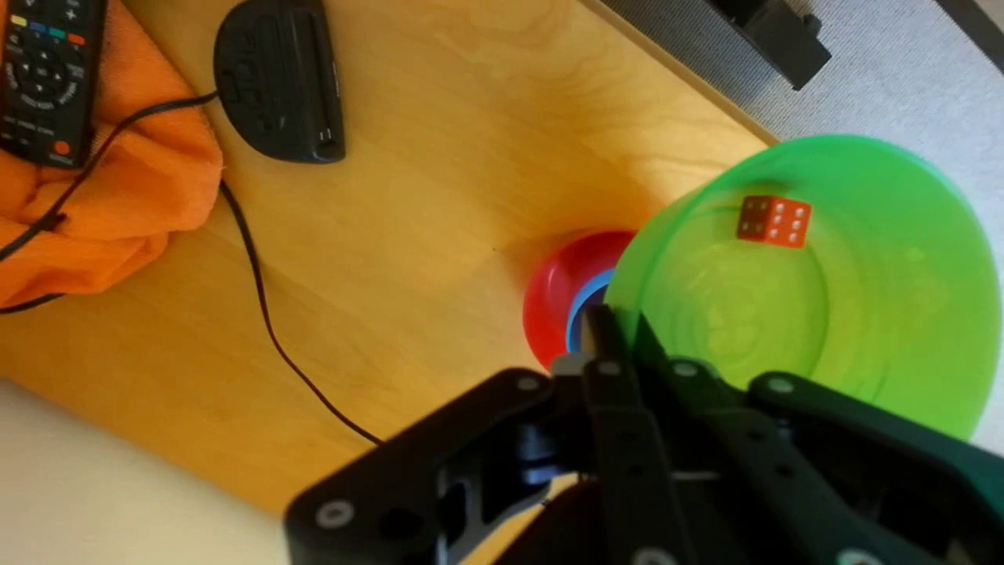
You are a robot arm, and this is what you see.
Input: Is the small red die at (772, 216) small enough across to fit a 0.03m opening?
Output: Yes
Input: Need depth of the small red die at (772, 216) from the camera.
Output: 19.5cm
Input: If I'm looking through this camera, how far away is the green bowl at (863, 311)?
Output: 20.2cm
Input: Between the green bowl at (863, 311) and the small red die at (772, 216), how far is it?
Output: 4.8cm
